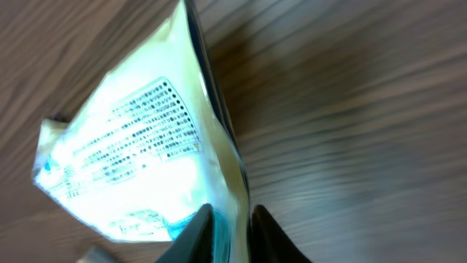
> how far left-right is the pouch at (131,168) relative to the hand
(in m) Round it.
Left: 0.07 meters.
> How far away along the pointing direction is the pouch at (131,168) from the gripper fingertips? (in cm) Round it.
6 centimeters.
